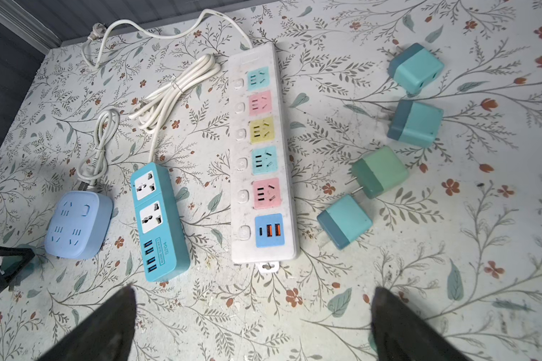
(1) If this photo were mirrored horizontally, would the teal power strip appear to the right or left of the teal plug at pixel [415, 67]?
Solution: right
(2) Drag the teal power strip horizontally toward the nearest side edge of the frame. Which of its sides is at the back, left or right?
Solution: right
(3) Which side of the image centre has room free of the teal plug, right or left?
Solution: left
